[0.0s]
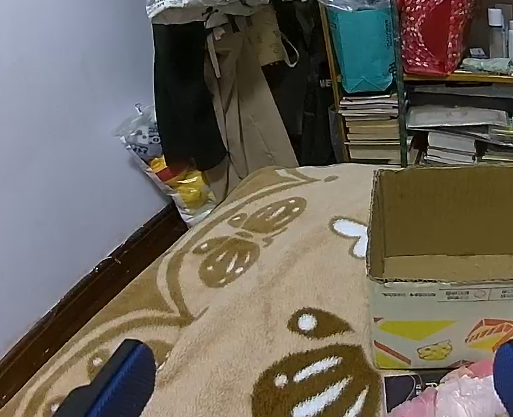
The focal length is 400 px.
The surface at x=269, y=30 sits 1.129 metres from the camera.
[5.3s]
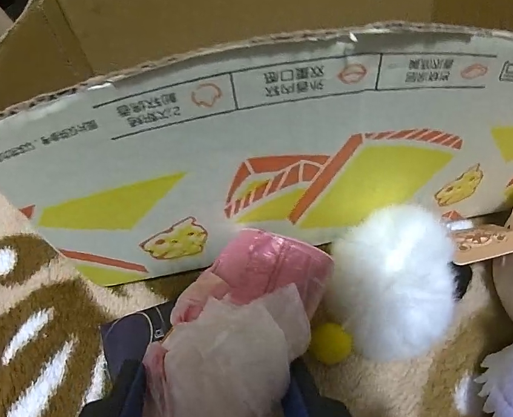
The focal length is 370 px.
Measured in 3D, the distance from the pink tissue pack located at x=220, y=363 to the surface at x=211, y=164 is 0.060 metres.
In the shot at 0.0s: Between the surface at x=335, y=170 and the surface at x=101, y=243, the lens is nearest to the surface at x=335, y=170.
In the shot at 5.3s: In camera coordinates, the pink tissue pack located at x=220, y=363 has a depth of 0.098 metres.
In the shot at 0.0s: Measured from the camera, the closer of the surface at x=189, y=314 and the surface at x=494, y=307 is the surface at x=494, y=307.
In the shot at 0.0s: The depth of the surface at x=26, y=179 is 1.015 metres.
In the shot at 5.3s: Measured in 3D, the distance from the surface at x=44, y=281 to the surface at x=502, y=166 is 0.235 metres.
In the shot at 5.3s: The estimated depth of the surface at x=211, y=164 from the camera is 0.116 metres.
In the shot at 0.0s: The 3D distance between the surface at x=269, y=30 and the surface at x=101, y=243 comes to 0.844 metres.
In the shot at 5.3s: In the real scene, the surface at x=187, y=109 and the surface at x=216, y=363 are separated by 0.070 metres, point to point.
